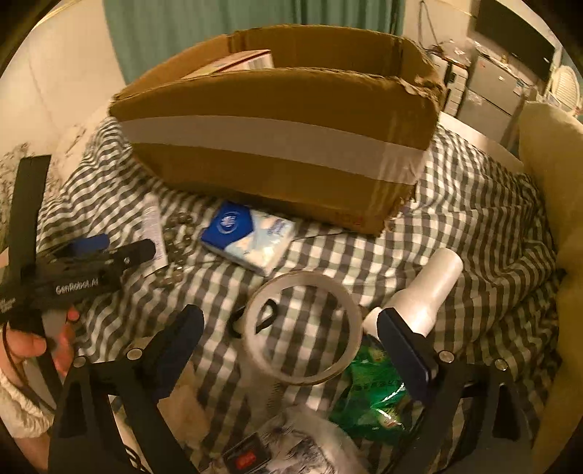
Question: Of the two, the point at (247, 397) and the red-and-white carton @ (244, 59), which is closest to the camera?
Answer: The point at (247, 397).

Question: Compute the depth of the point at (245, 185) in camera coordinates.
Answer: 19.0 cm.

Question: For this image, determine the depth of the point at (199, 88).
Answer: 10.8 cm.

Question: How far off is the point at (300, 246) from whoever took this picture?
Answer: 21.1 cm.

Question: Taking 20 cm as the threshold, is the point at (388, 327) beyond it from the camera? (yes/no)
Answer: No.

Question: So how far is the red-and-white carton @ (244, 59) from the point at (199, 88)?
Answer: 12.8 cm.

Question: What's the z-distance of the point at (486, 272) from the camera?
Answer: 18.7 cm.

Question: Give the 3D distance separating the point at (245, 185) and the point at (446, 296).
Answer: 20.1 cm.

